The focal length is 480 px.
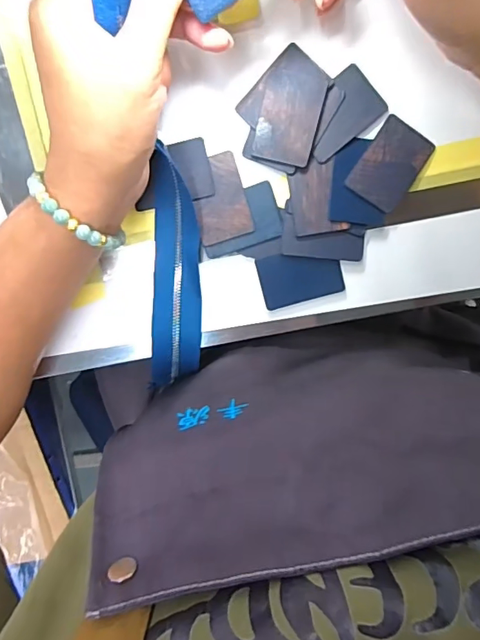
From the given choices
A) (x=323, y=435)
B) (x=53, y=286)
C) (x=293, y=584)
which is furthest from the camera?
(x=53, y=286)

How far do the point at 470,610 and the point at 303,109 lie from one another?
260mm

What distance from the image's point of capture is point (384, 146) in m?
0.294

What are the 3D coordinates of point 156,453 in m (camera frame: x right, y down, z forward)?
(-0.043, 0.068, 0.248)

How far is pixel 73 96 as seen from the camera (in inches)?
8.58

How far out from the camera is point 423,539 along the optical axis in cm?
19.1

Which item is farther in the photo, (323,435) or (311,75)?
(311,75)

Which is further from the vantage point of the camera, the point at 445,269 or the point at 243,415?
the point at 445,269

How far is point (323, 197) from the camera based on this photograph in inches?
11.68

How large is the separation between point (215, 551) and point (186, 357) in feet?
0.464

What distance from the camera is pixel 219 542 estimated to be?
208 millimetres

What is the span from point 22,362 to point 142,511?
0.117 m

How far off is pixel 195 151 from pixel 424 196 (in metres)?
0.152

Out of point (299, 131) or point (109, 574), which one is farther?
point (299, 131)

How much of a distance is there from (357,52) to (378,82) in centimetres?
2.1

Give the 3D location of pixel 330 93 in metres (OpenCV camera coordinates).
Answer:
(0.054, -0.135, 0.289)

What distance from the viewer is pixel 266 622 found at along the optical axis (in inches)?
7.19

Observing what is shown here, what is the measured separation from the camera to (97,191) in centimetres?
23.3

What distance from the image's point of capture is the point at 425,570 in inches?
7.57

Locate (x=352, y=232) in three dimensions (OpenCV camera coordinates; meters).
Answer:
(0.070, -0.055, 0.302)

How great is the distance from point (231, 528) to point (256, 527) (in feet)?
0.036

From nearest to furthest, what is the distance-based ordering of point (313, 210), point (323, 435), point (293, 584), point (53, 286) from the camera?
point (293, 584) < point (323, 435) < point (53, 286) < point (313, 210)

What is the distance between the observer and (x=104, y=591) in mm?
198
